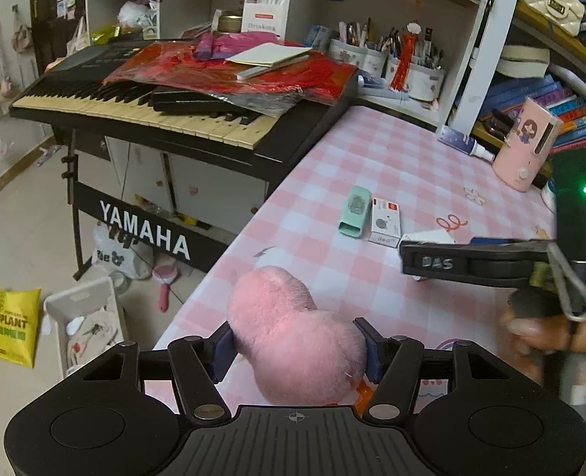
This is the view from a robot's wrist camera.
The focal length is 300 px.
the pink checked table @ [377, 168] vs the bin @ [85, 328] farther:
bin
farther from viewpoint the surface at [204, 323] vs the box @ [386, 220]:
box @ [386, 220]
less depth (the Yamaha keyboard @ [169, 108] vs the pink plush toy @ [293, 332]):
pink plush toy
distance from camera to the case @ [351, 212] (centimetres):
28.2
